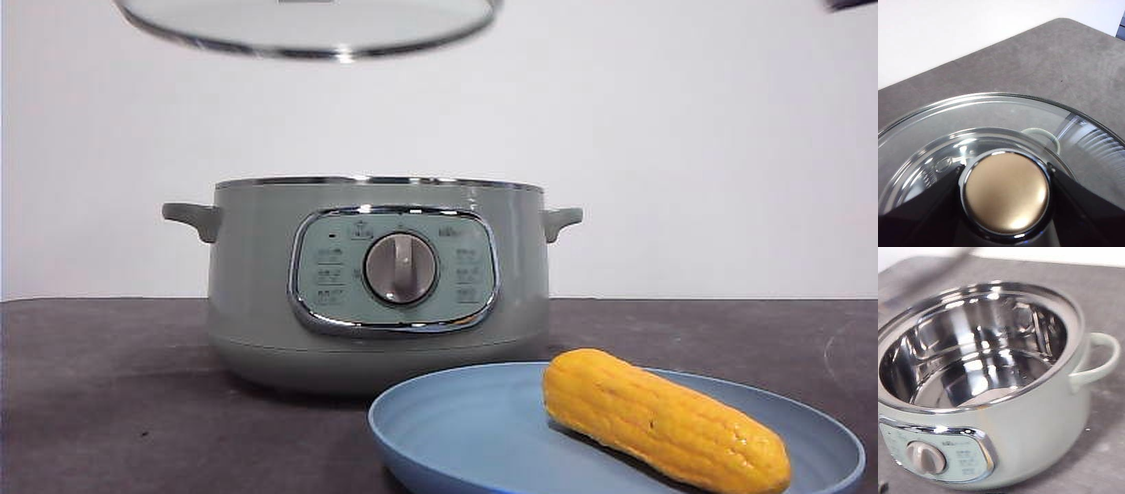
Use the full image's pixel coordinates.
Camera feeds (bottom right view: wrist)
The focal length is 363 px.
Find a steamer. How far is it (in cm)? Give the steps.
Location: (1029, 432)
Endpoints: (880, 425), (1112, 337)
Size in pixels = sqrt((1112 - 880)^2 + (425 - 337)^2) = 248 px
Physical size ≈ 24.3 cm
Depth = focal length * physical size / size in pixels = 363 * 24.3 / 248 = 35.6 cm
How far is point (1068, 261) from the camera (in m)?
0.785
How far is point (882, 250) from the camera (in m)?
1.023
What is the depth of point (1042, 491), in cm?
39.5
